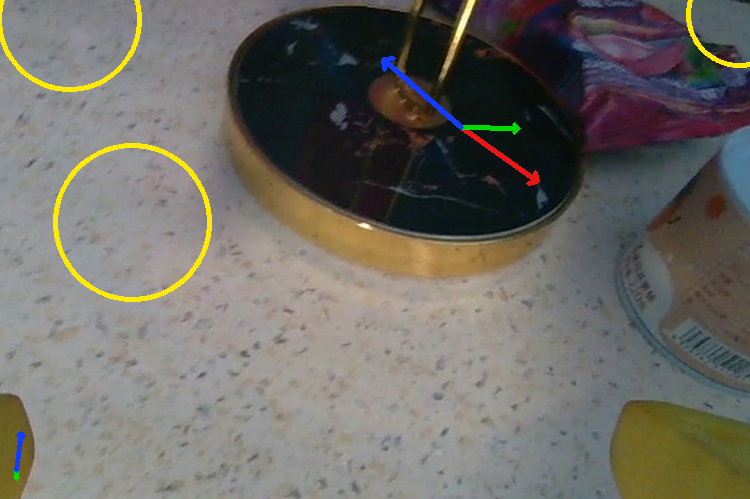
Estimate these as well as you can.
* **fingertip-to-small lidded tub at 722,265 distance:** 157 millimetres.
